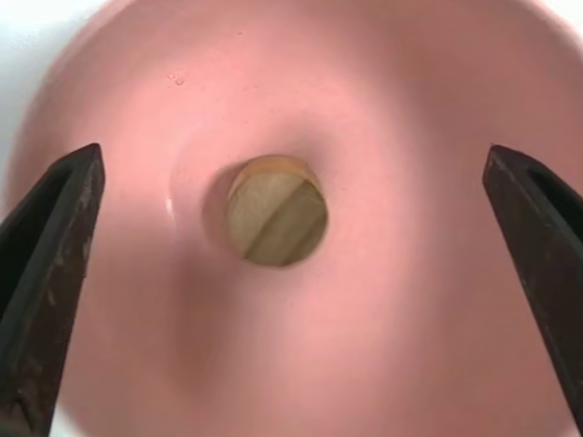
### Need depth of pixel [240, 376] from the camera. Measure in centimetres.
19.9 cm.

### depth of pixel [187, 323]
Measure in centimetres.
19.8 cm.

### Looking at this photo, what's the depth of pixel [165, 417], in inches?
6.9 in.

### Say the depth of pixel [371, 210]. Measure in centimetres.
20.1 cm.

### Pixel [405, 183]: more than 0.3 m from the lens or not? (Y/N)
N.

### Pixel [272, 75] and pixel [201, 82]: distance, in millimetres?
22 mm.

